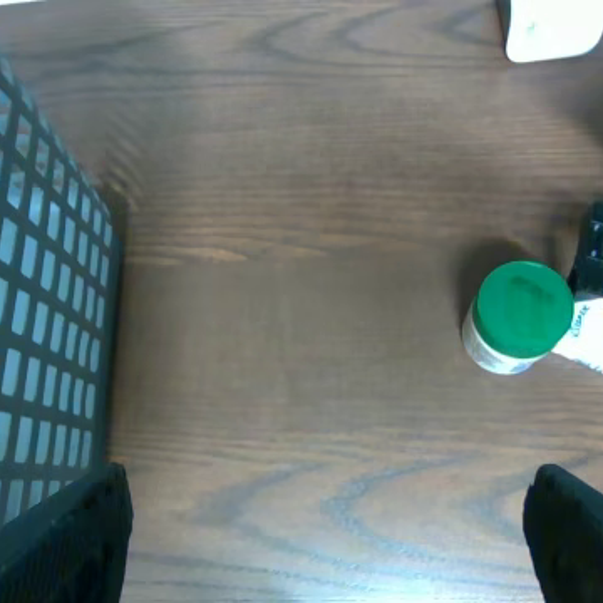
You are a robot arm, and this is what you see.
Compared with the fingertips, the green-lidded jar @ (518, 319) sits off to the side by 5.2 in to the right.
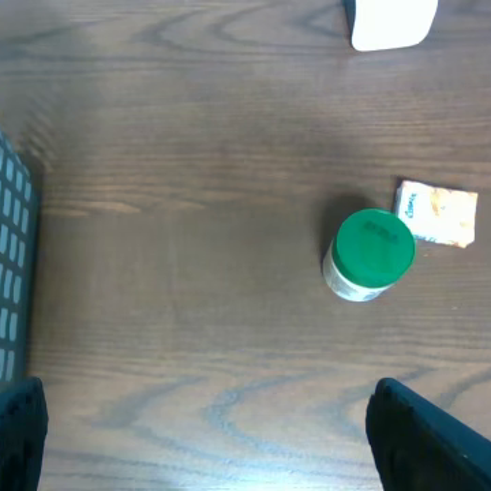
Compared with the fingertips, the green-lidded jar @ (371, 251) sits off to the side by 5.5 in to the right.
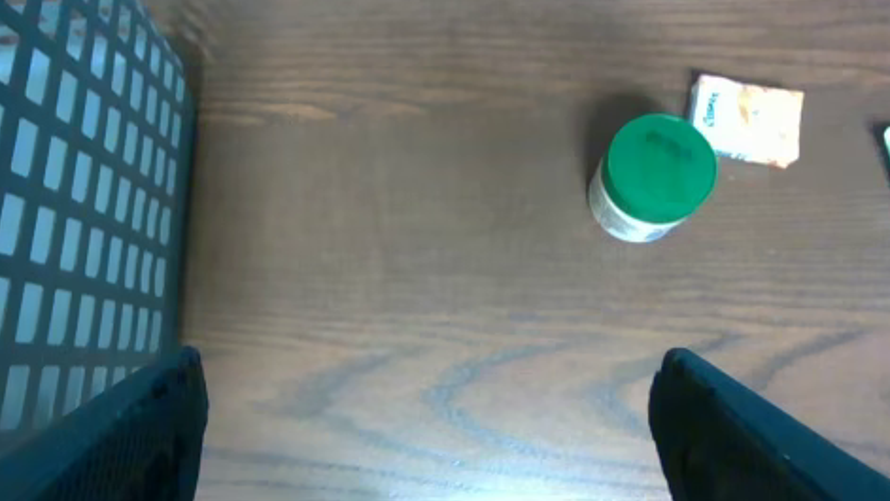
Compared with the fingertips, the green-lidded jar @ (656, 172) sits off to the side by 5.5 in to the right.
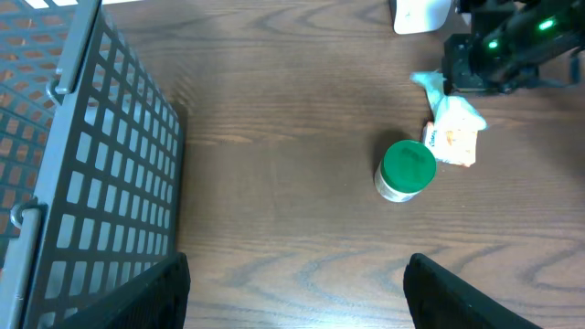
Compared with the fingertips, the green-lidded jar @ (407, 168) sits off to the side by 5.5 in to the right.
